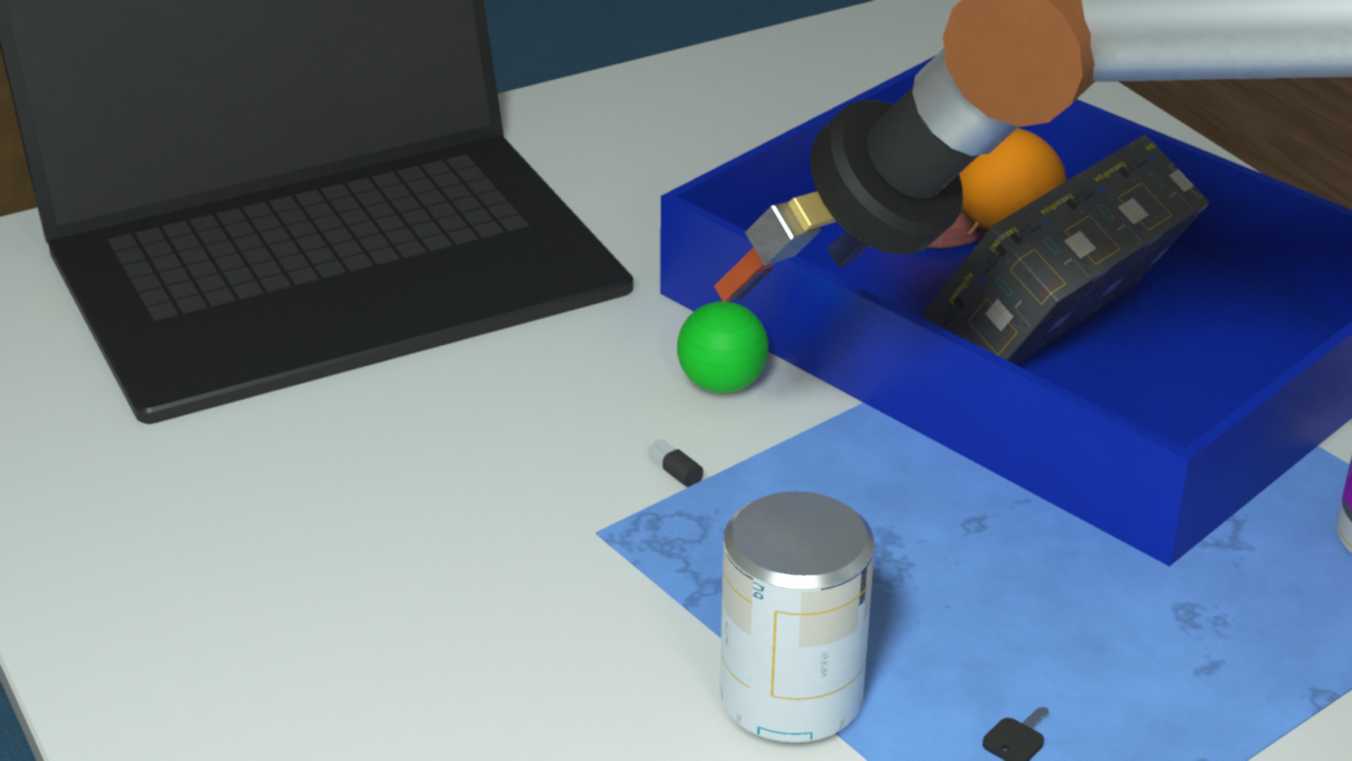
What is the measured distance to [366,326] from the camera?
1.392 metres

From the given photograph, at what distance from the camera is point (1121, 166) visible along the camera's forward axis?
4.481 feet

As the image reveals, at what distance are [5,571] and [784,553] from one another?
1.491 ft

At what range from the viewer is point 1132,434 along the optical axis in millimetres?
1196

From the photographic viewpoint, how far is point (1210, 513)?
1230 millimetres

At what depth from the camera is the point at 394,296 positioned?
4.661 ft

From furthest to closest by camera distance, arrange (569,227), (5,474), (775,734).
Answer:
(569,227)
(5,474)
(775,734)

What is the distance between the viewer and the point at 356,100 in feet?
5.067

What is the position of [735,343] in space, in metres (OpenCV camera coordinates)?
(0.036, -0.023, 1.319)

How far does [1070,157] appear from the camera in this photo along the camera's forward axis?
1.532m

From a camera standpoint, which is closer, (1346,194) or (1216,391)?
(1216,391)

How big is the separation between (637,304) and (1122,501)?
0.369m

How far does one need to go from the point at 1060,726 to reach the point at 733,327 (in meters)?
0.336

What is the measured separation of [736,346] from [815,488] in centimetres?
10.5

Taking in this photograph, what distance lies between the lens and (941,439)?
130.9 centimetres

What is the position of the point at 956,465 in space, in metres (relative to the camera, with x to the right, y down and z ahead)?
(0.167, 0.051, 1.293)

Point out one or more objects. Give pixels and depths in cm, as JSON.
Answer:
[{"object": "can", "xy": [795, 615], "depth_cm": 104.8}, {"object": "key", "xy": [1016, 737], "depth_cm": 110.2}]

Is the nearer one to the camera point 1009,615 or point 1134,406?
point 1009,615
